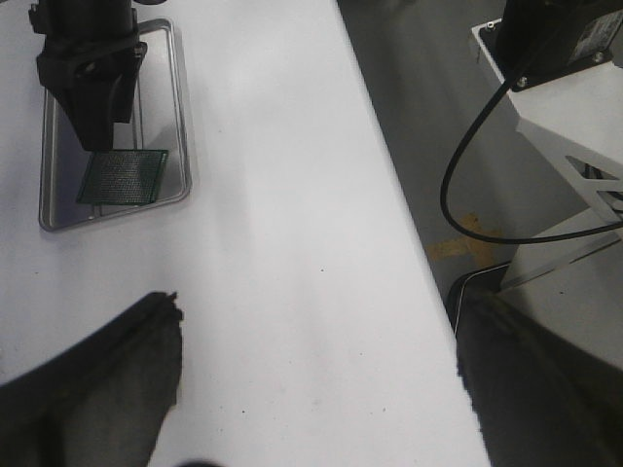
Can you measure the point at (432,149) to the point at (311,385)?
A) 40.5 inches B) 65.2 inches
A)

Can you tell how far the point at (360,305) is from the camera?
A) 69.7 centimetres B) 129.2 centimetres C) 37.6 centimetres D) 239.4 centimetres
C)

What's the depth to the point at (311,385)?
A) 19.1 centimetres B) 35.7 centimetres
B)

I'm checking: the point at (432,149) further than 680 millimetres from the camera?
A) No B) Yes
B)

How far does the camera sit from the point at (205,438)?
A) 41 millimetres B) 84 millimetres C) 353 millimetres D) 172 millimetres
C)

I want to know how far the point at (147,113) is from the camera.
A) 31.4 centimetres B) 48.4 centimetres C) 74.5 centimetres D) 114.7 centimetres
B)

